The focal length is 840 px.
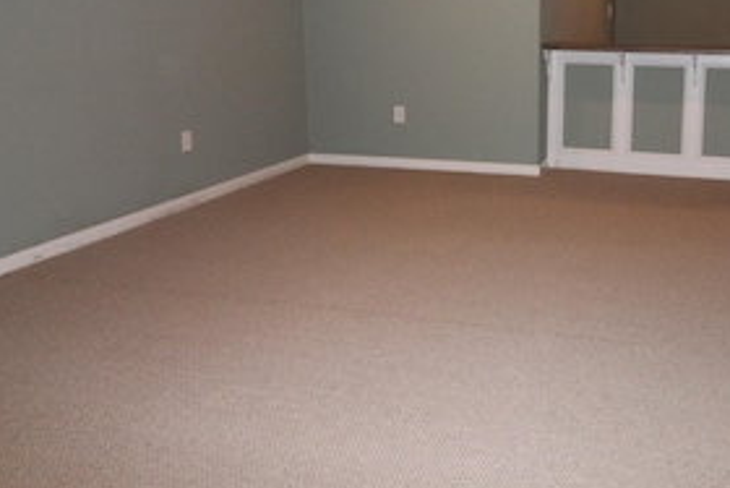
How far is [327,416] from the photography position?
2.83 meters

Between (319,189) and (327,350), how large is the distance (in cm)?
284

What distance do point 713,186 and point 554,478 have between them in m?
4.03

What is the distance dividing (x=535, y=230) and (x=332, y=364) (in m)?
1.97

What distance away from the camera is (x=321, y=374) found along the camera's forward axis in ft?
10.3

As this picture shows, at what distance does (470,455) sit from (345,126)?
14.9 feet

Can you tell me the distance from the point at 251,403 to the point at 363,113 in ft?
13.3

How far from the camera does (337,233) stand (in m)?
4.89

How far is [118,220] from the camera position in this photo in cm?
516

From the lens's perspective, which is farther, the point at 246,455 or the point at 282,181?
the point at 282,181

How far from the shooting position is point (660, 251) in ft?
14.0

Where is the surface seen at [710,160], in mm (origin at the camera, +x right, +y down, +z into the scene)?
(2584, -615, 5955)

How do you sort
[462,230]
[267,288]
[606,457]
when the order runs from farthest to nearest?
[462,230] > [267,288] > [606,457]

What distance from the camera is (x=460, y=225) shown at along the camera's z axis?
4.95m

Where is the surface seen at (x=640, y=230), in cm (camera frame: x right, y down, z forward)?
(158, -7, 468)

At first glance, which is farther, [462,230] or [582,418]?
[462,230]

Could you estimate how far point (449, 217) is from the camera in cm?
513

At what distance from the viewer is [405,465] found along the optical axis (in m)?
2.51

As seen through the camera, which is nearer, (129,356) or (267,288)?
(129,356)

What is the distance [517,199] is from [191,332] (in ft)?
8.59

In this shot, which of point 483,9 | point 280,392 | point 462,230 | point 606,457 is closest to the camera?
point 606,457

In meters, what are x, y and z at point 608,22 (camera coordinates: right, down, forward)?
(2.66, -2.43, 8.78)

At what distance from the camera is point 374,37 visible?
6.46m
